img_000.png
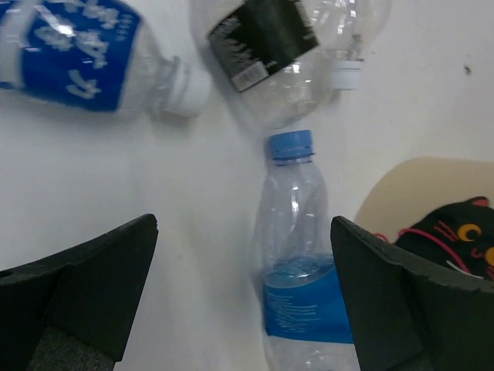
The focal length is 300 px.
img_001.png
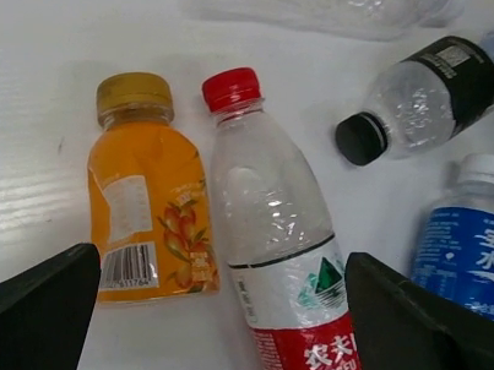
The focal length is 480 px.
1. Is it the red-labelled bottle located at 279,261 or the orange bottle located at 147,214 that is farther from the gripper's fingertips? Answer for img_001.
The red-labelled bottle
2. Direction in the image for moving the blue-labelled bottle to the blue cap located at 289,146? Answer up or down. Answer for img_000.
Up
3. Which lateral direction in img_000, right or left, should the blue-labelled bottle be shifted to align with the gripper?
Left
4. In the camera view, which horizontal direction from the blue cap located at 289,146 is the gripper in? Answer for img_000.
Left
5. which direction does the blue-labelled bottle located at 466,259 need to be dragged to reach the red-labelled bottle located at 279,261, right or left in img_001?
Left
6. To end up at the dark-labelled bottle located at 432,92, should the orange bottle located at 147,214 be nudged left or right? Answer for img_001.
Right
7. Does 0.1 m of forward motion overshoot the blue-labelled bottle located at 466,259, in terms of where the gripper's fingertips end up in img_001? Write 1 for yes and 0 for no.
1
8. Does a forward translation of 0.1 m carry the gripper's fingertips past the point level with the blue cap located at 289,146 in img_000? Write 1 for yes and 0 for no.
1
